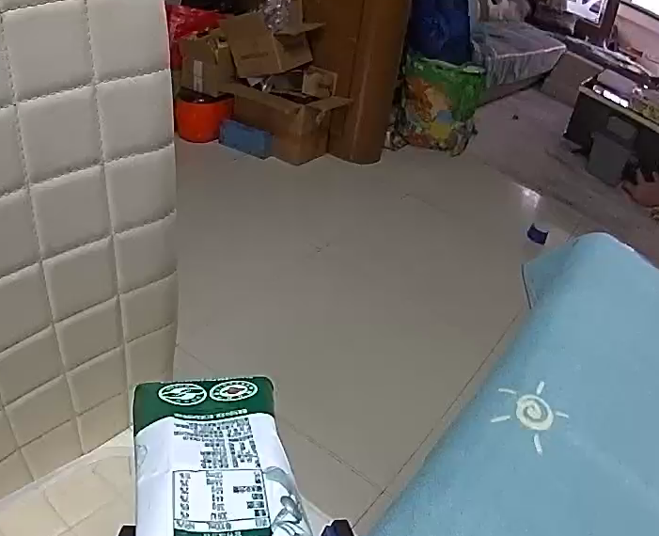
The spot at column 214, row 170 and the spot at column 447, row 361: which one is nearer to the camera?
the spot at column 447, row 361

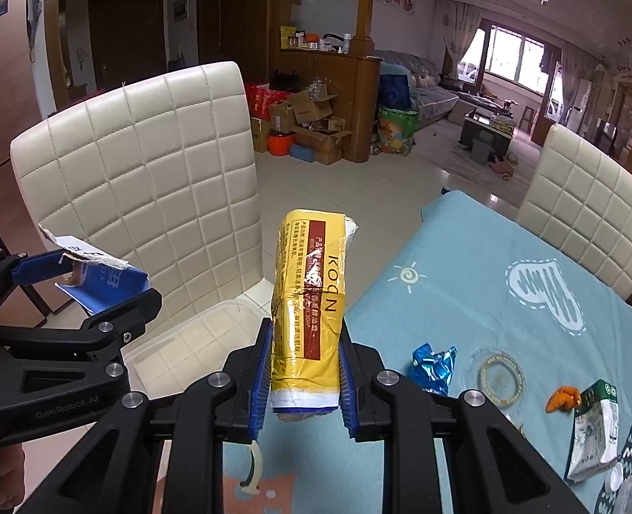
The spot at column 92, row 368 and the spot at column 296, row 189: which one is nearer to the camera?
the spot at column 92, row 368

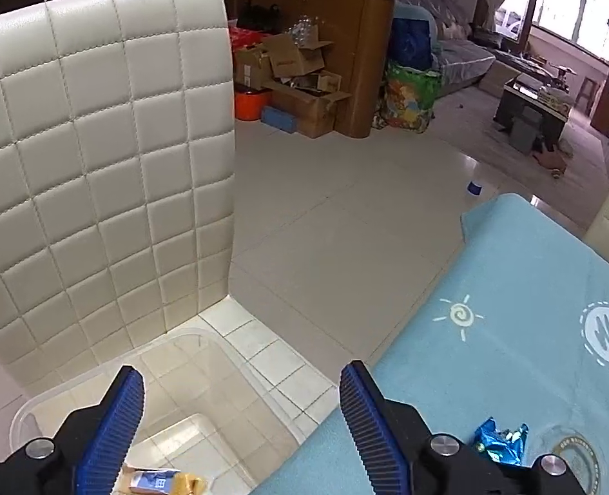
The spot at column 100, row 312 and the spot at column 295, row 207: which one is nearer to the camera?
the spot at column 100, row 312

